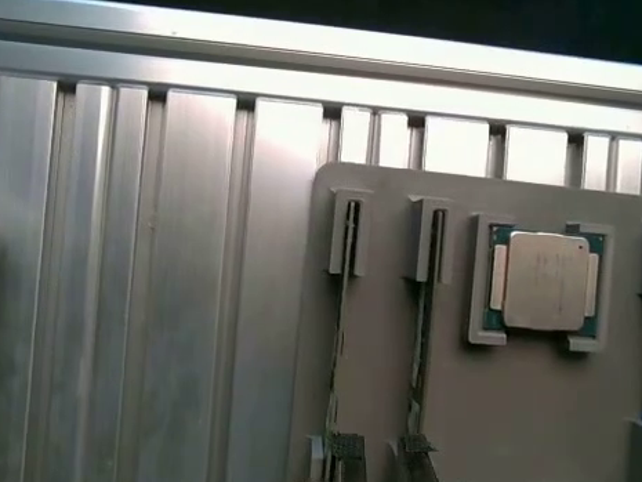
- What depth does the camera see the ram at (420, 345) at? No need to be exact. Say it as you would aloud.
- Twenty-three centimetres
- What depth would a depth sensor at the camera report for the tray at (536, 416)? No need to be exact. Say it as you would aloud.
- Twenty-five centimetres
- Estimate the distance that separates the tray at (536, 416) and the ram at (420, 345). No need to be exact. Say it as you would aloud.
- Seven centimetres
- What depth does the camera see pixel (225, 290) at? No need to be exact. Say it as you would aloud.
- Twenty-five centimetres
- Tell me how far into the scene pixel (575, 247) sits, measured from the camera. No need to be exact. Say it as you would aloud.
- Twenty-three centimetres
